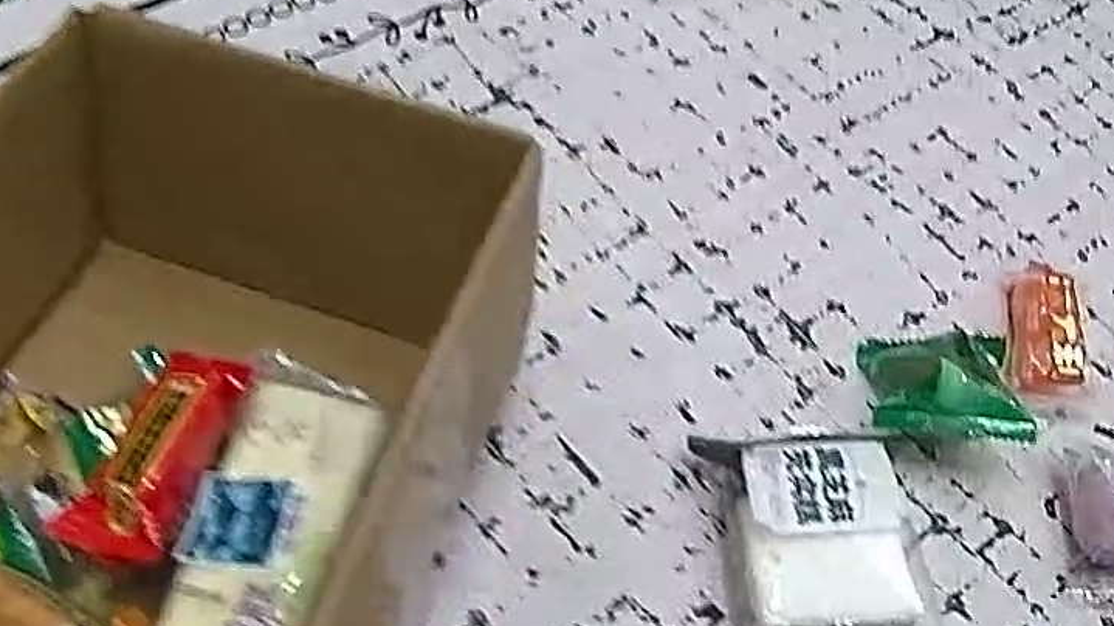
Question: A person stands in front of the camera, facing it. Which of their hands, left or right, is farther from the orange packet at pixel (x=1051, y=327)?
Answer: Right.

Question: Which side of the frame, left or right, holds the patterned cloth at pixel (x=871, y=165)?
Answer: Right.

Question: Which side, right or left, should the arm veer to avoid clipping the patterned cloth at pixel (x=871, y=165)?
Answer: Left.

